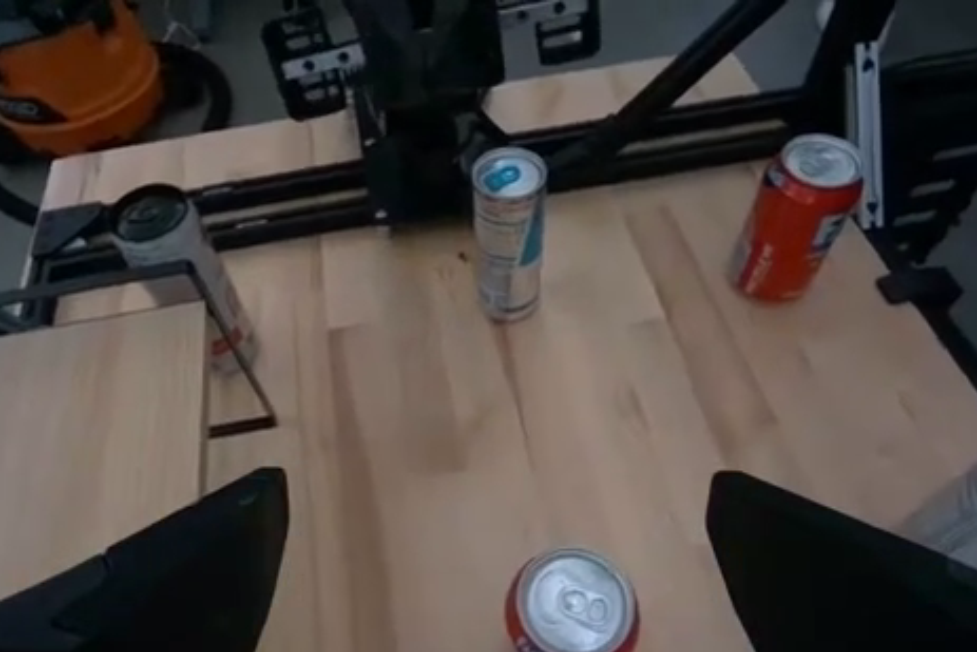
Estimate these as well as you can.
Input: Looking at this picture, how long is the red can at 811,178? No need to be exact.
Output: Roughly 13 centimeters.
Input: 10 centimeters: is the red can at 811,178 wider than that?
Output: No.
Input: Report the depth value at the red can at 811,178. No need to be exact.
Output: Roughly 47 centimeters.
